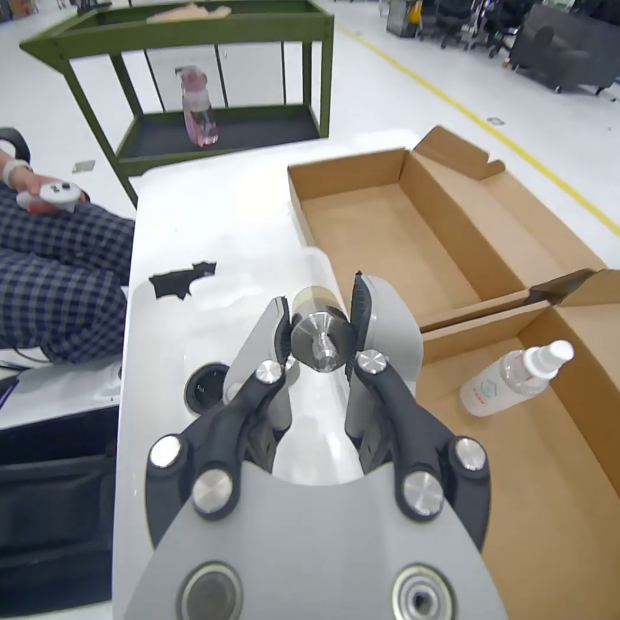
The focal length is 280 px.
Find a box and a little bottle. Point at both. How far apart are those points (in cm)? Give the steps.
Box: pixel (602, 524), depth ≈ 23.6 cm
Little bottle: pixel (518, 375), depth ≈ 21.5 cm
Gap across the image ≈ 19.2 cm
Depth gap = 23.6 - 21.5 = 2.1 cm
Distance = √(gap across the image² + depth gap²) = √(19.2² + 2.1²) = 19.3 cm
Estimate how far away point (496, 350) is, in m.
0.335
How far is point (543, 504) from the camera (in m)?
0.249
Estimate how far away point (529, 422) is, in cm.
29.0
